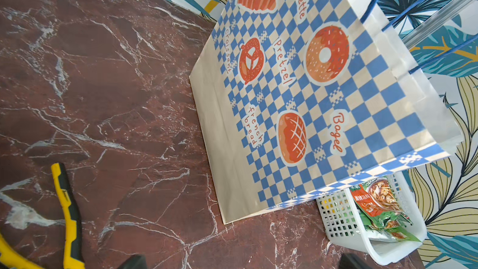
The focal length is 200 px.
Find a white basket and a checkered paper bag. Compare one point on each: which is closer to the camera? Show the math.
White basket: at (338, 210), depth ~ 39.9 cm
Checkered paper bag: at (318, 115), depth ~ 19.0 cm
Comparison: 19.0 < 39.9
Closer to the camera: checkered paper bag
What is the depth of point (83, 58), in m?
0.318
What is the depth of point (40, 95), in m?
0.269
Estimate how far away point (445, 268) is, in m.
0.613
